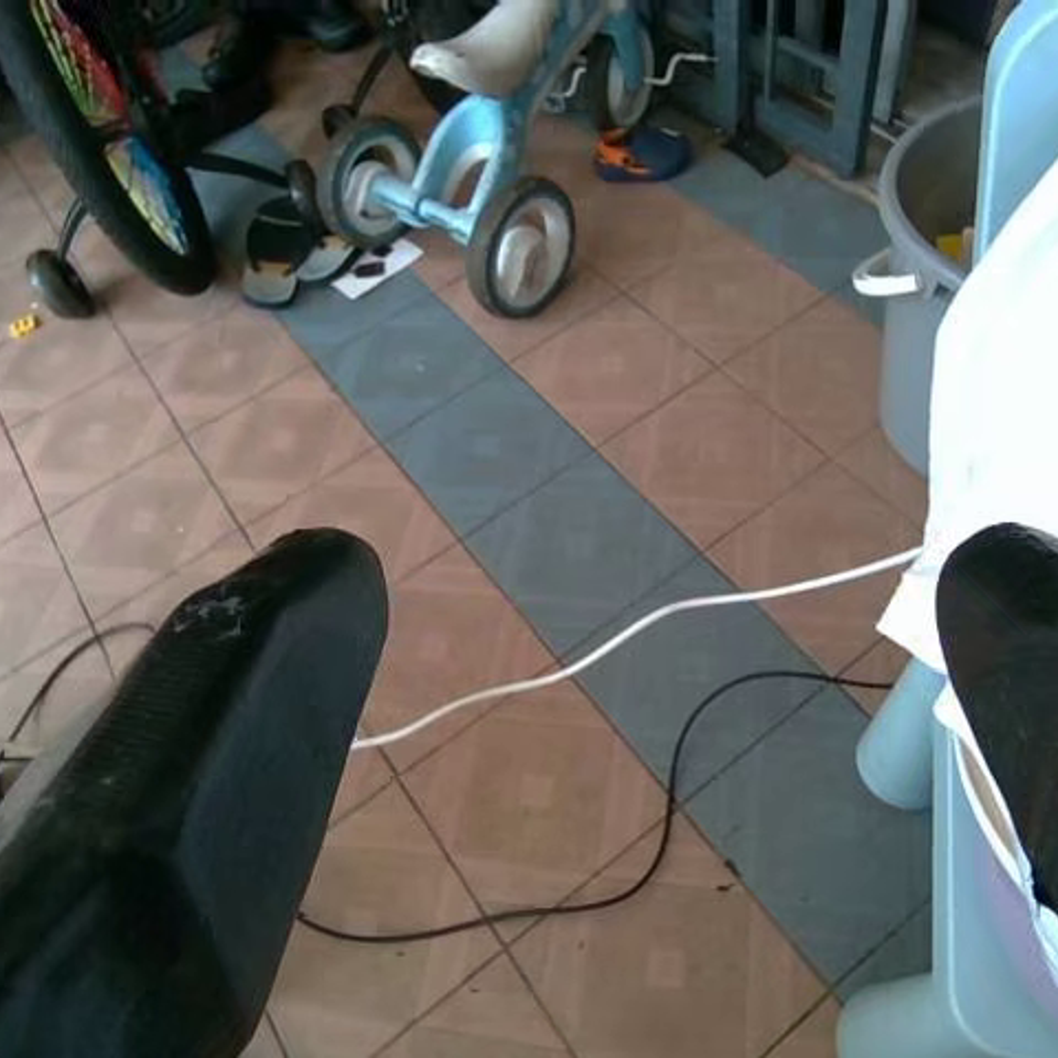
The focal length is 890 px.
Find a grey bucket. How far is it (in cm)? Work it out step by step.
Location: (929, 170)
Endpoints: (881, 419), (940, 112)
Apparent size = √((940 - 881)² + (419 - 112)²) = 313 px
Actual size ≈ 30.9 cm
Distance = focal length × actual size / apparent size = 890 × 30.9 / 313 = 87.9 cm
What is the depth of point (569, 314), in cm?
114.2
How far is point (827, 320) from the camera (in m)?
1.085
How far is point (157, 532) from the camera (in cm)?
104.0
